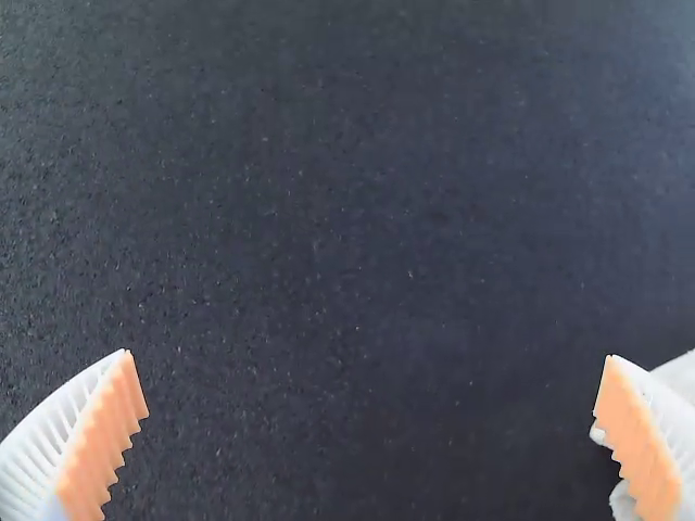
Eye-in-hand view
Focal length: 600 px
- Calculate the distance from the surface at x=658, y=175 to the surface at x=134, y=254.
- around 28.2 centimeters
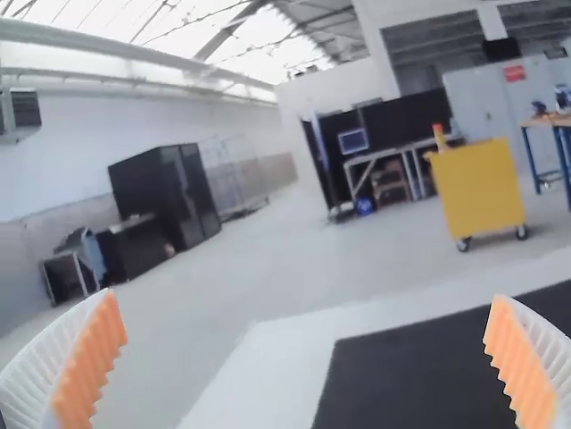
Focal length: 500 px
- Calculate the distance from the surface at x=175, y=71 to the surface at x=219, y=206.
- around 253.0 centimeters
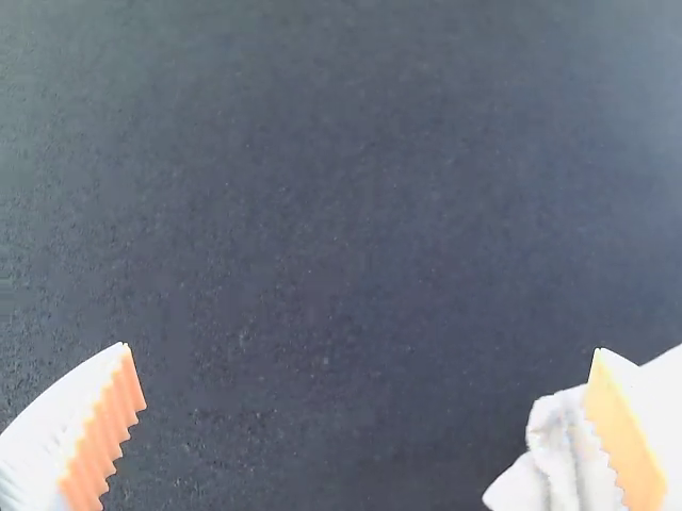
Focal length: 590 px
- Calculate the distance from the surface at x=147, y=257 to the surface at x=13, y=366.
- around 8.8 centimeters
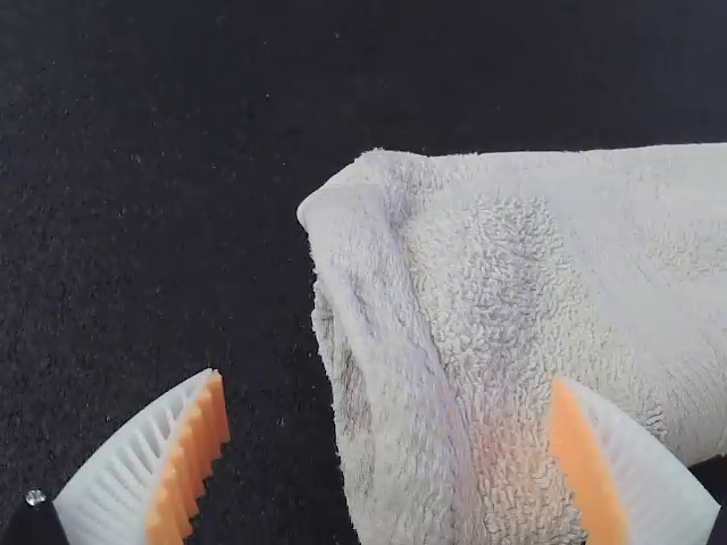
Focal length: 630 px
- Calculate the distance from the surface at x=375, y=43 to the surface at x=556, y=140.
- around 6.4 centimeters
